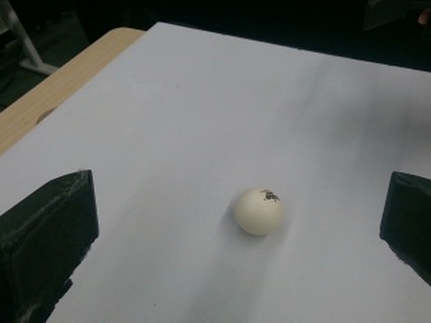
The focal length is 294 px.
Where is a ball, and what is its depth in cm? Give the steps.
Position in the image: (257, 210)
Endpoints: (240, 193), (276, 229)
Span in pixels = sqrt((276 - 240)^2 + (229 - 193)^2) = 51 px
Physical span ≈ 4.0 cm
Distance from the camera = focal length * physical span / span in pixels = 294 * 4.0 / 51 = 23.1 cm
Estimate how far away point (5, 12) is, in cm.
141.9
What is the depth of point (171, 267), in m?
0.243
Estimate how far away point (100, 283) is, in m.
0.238
